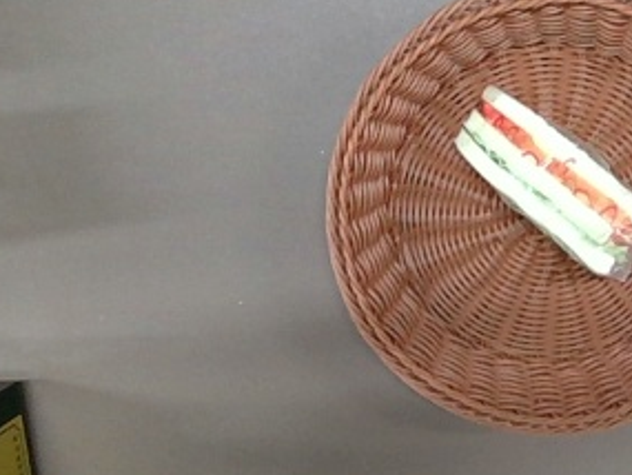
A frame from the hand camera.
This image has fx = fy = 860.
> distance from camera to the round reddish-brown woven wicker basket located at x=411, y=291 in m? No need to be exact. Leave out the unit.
0.60
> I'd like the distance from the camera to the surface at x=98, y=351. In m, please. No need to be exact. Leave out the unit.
0.67
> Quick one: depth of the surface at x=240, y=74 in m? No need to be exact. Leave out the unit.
0.61
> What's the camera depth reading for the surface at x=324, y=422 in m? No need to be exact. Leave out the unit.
0.64
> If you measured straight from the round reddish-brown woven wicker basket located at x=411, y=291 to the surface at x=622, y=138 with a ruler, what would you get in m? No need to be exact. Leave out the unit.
0.18
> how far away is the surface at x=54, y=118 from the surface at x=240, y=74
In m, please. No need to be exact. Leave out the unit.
0.14
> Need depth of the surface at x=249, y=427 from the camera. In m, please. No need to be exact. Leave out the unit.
0.65
